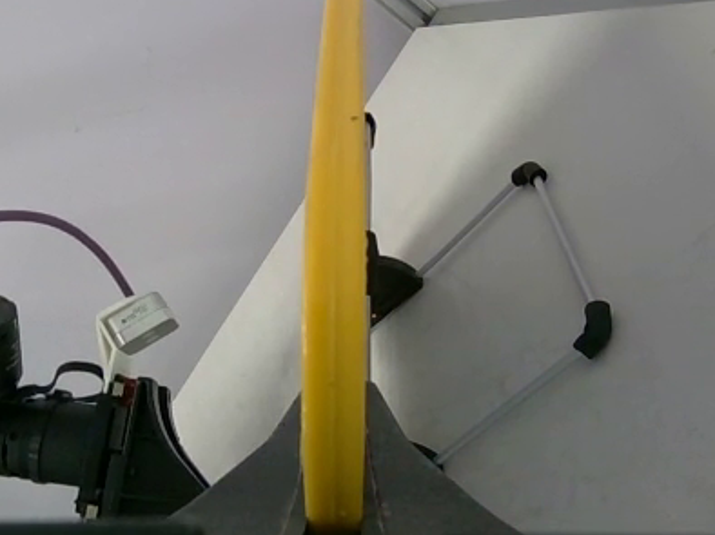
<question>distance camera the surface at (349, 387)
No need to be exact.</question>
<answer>The range from the camera to the surface at (349, 387) is 83mm.</answer>
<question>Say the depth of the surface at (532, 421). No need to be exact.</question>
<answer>The estimated depth of the surface at (532, 421) from the camera is 311mm.</answer>
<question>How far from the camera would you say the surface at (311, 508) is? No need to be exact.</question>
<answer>The camera sees the surface at (311, 508) at a depth of 81mm.</answer>
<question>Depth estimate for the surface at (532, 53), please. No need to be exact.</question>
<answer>The range from the camera to the surface at (532, 53) is 508mm.</answer>
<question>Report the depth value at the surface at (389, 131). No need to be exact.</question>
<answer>The camera's distance to the surface at (389, 131) comes out to 682mm.</answer>
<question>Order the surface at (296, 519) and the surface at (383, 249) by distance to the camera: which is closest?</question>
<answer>Of the surface at (296, 519) and the surface at (383, 249), the shallower in depth is the surface at (296, 519).</answer>
